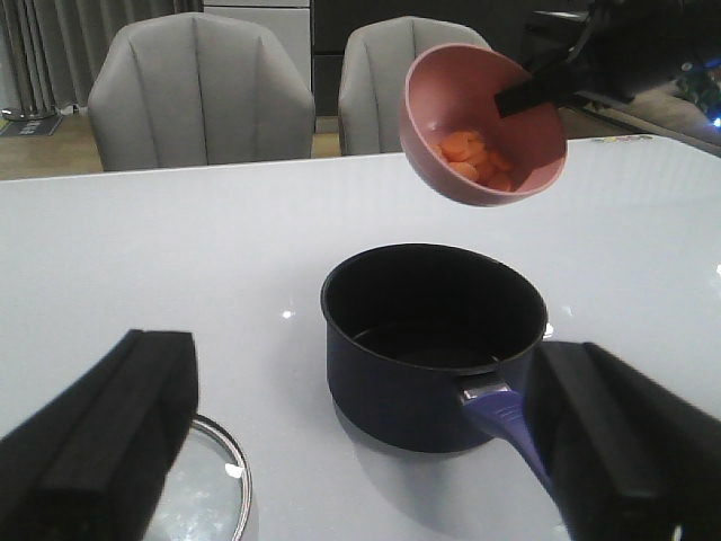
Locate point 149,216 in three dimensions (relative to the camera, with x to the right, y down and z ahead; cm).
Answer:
(-27.7, -3.7, 72.3)

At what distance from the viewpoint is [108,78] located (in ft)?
3.781

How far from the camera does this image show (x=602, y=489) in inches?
2.95

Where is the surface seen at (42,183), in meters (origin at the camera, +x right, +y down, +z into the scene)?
(-0.459, -0.090, 0.802)

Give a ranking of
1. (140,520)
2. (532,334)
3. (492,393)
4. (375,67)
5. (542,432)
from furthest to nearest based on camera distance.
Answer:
(375,67) → (532,334) → (492,393) → (542,432) → (140,520)

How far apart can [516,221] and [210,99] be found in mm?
845

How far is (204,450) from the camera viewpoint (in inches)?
15.75

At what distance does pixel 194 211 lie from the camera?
742 mm

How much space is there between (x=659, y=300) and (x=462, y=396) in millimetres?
346

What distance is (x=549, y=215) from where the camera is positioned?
76.9 cm

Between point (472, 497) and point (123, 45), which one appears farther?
point (123, 45)

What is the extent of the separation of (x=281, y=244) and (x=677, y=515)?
61.9 cm

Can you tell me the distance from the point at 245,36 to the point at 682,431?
135.1 cm

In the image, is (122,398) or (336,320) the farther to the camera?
(336,320)

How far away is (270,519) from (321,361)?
5.89 inches

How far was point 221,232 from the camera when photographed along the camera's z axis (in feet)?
2.276

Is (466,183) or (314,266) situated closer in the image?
(466,183)

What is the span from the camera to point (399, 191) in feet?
2.710

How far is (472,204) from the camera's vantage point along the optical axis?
0.396 meters

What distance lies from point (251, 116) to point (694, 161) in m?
0.917

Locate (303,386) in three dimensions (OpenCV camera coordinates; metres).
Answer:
(-0.048, 0.116, 0.457)

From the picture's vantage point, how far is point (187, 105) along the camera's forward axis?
50.34 inches

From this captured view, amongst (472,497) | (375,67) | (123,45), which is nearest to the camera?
(472,497)
